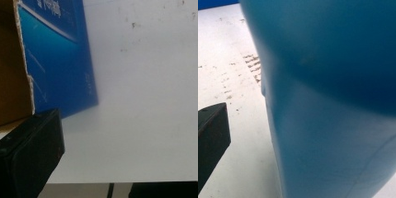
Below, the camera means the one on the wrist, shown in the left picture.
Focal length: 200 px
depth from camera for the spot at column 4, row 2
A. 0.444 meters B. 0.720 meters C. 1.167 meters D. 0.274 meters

D

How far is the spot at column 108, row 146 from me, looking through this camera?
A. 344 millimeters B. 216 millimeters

A

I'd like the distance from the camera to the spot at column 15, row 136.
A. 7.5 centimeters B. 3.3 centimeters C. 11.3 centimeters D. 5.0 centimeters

A

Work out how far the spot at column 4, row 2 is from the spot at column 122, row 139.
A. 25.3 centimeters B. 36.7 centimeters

A

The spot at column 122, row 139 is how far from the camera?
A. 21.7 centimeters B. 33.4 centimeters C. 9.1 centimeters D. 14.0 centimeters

B

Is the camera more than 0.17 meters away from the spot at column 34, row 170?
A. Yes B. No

B

